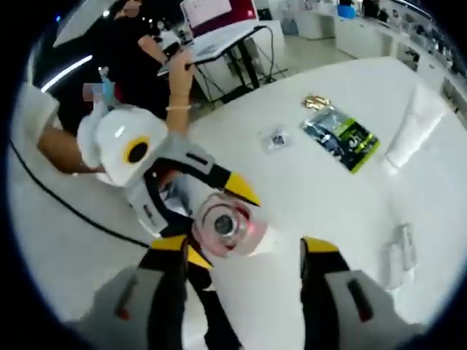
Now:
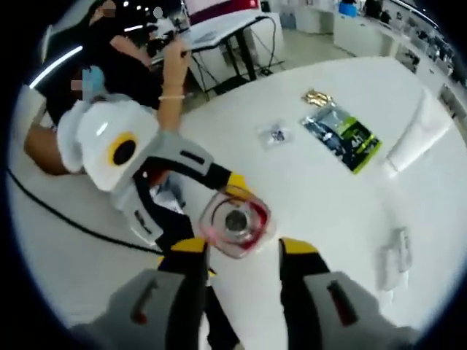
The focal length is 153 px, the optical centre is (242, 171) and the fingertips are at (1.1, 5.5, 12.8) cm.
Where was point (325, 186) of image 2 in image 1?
[324, 186]
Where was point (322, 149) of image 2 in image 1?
[320, 151]
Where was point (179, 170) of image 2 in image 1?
[184, 170]
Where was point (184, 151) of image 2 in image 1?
[189, 153]
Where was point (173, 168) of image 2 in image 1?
[179, 168]
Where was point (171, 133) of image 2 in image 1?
[179, 136]
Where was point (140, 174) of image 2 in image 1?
[150, 174]
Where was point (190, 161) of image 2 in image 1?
[194, 162]
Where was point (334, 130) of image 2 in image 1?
[332, 132]
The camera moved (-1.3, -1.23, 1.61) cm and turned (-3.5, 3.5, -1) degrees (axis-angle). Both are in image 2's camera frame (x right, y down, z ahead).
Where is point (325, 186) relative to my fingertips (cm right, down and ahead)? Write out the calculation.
Match in image 1: (324, 186)
Lens distortion: significant, but it mostly cancels in the depth
Corrected for the turn = (324, 186) rotated by (3.5, -3.5, 1) degrees = (312, 178)
Disparity in x = 312 - 325 = -13 px
Pixels from centre = 312 - 242 = 70 px
Depth = (focal length × move right - pixels from centre × move ahead) / disparity = (153 × (-1.3) - 70 × 1.61) / (-13) = (-198.9 - 112.7) / (-13) = -311.6 / (-13) = 24.0 cm
Right of the camera ≈ 14.5 cm
Down from the camera ≈ 2.6 cm
Offset = (right, down, depth) - fingertips = (14.5, 2.6, 24.0) - (1.1, 5.5, 12.8) = (13.4, -2.9, 11.2) cm
Between the fingers? no
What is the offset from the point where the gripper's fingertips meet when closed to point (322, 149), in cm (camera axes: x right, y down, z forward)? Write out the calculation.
Match in image 1: (320, 151)
Lens distortion: small
Corrected for the turn = (320, 151) rotated by (3.5, -3.5, 1) degrees = (310, 143)
Disparity in x = 310 - 322 = -12 px
Pixels from centre = 310 - 242 = 68 px
Depth = (focal length × move right - pixels from centre × move ahead) / disparity = (153 × (-1.3) - 68 × 1.61) / (-12) = (-198.9 - 109.48) / (-12) = -308.38 / (-12) = 25.7 cm
Right of the camera ≈ 14.8 cm
Down from the camera ≈ -4.0 cm
Offset = (right, down, depth) - fingertips = (14.8, -4.0, 25.7) - (1.1, 5.5, 12.8) = (13.7, -9.5, 12.9) cm
Between the fingers? no
